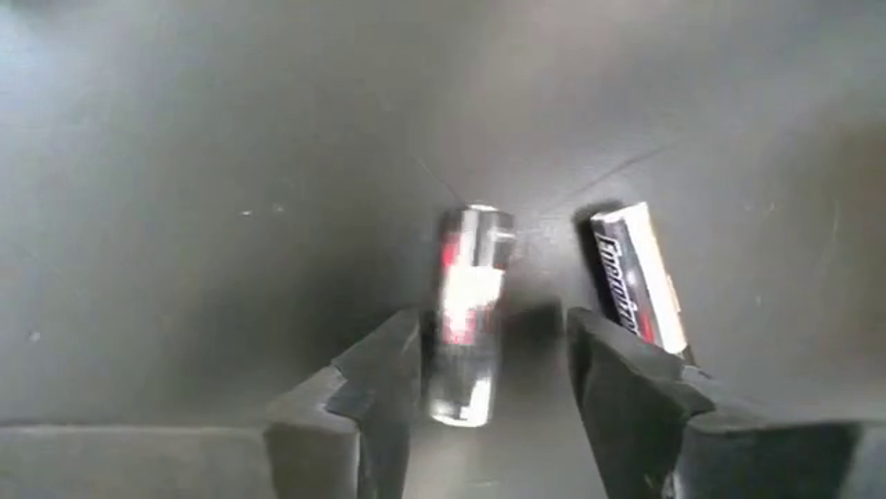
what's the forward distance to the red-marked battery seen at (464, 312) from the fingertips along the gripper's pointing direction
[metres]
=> 0.006 metres.
